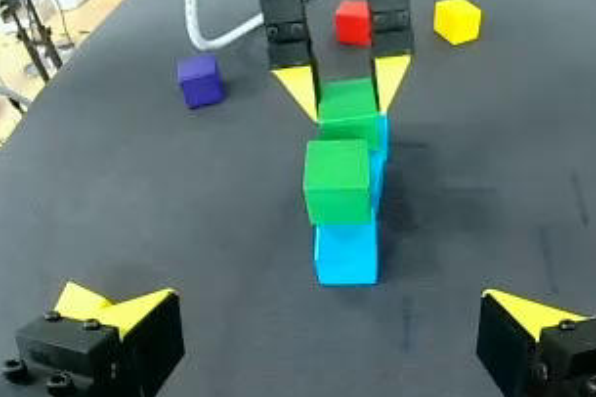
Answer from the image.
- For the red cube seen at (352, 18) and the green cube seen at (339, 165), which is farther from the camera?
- the red cube
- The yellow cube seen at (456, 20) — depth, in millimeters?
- ~342 mm
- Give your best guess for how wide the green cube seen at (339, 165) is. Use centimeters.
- ~3.0 cm
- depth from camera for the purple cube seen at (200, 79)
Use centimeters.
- ~30.0 cm
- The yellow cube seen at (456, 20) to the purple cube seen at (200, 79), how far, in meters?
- ~0.221 m
